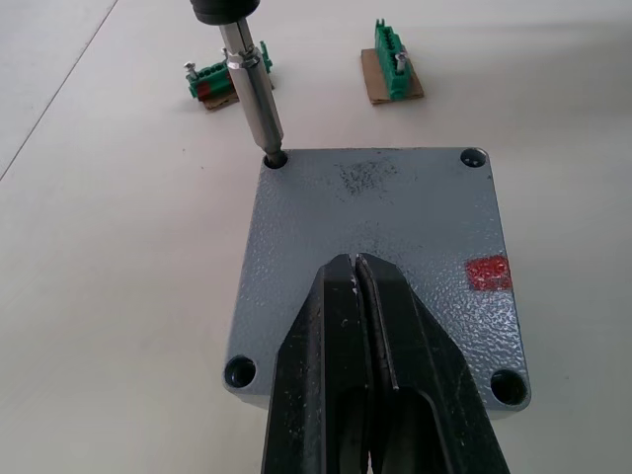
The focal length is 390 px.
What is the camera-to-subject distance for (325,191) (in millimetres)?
115

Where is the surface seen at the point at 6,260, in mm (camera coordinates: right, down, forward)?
(-153, 12, 190)

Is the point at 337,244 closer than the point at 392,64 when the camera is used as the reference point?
Yes

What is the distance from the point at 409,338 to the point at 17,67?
0.341 m

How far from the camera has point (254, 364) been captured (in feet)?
0.300

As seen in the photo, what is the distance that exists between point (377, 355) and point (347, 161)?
0.069m

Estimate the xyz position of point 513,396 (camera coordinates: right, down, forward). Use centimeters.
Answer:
(4.2, 3.5, 8.3)

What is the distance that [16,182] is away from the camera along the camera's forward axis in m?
0.217

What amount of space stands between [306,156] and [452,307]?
61 mm

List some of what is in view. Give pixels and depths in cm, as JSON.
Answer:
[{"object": "lid", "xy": [375, 206], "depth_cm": 11.1}]

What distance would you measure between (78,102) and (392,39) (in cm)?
19.8

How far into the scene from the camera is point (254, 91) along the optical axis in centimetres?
11.0

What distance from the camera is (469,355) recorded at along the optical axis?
8.9cm

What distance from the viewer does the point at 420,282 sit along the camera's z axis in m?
0.099

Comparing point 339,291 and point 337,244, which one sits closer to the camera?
point 339,291

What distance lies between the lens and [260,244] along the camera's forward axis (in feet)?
0.355

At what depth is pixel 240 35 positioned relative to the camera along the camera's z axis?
0.095 meters

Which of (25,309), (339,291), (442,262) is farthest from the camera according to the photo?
(25,309)
